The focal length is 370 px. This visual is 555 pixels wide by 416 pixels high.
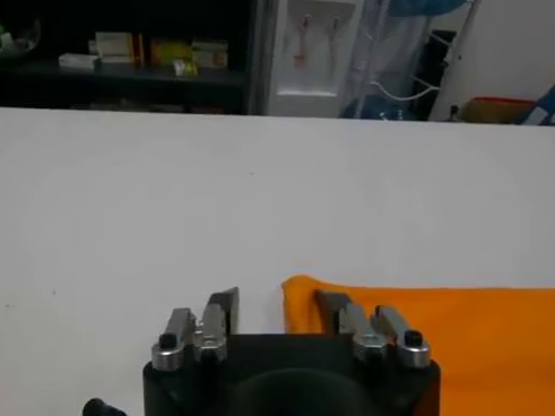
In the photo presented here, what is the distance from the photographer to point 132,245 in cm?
25.5

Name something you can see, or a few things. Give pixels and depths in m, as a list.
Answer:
- fabric [461, 338]: 0.227 m

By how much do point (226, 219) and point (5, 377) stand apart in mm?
166

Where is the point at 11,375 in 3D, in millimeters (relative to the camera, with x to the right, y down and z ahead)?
(-133, 84, 176)

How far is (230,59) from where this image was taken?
5.101 feet

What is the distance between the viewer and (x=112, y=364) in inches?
7.39

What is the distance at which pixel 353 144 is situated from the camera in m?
0.412

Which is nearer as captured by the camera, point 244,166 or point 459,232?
point 459,232

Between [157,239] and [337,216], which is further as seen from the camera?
[337,216]

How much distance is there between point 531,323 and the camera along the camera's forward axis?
243mm

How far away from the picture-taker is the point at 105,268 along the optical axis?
237 millimetres

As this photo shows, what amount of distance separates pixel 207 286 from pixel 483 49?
200.3 centimetres

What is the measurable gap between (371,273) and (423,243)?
60mm

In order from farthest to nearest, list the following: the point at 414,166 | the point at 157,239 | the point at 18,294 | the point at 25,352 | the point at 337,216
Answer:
the point at 414,166 → the point at 337,216 → the point at 157,239 → the point at 18,294 → the point at 25,352

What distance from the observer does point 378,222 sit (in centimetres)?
30.9

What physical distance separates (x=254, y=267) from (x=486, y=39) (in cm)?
196.4

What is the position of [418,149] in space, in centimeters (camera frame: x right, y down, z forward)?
(15.5, -6.4, 41.9)

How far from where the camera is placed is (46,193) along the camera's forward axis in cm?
28.8
